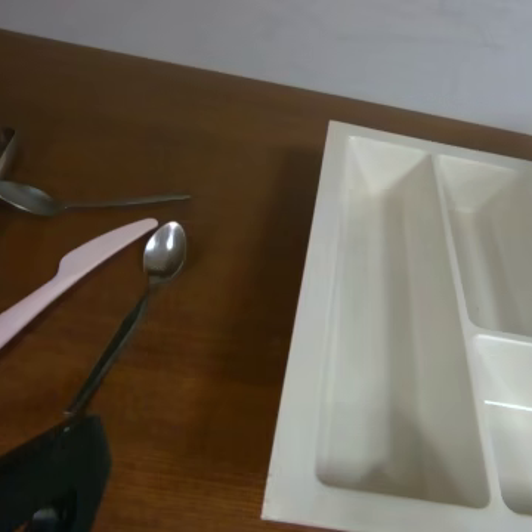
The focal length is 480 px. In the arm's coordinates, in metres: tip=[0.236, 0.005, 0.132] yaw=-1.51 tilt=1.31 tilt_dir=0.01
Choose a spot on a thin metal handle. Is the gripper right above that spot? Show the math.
Thin metal handle: pixel (127, 325)
Where the gripper would land: below the image
Error right in the image ≈ -0.097 m
Error up in the image ≈ 0.137 m
Image right, in the arm's axes = (cos(yaw), sin(yaw)) = (cos(-1.51), sin(-1.51)) = (0.061, -0.998)
Image up, in the arm's axes = (-sin(yaw), cos(yaw)) = (0.998, 0.061)
Move = error right × image right + error up × image up = -0.097 × (0.061, -0.998) + 0.137 × (0.998, 0.061) = (0.131, 0.105) m
New position = tip + move = (0.236, 0.005) + (0.131, 0.105) = (0.367, 0.110) m
Length of the move = √(0.131² + 0.105²) = 0.168 m
Lined up (within 0.02 m)? 0.168 ≥ 0.02, so no
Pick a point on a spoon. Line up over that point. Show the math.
Spoon: pixel (164, 251)
Where the gripper would land: below the image
Error right in the image ≈ -0.089 m
Error up in the image ≈ 0.188 m
Image right, in the arm's axes = (cos(yaw), sin(yaw)) = (cos(-1.51), sin(-1.51)) = (0.061, -0.998)
Image up, in the arm's axes = (-sin(yaw), cos(yaw)) = (0.998, 0.061)
Move = error right × image right + error up × image up = -0.089 × (0.061, -0.998) + 0.188 × (0.998, 0.061) = (0.182, 0.100) m
New position = tip + move = (0.236, 0.005) + (0.182, 0.100) = (0.418, 0.105) m
Length of the move = √(0.182² + 0.100²) = 0.208 m
Already lined up (within 0.02 m)? 0.208 ≥ 0.02, so no
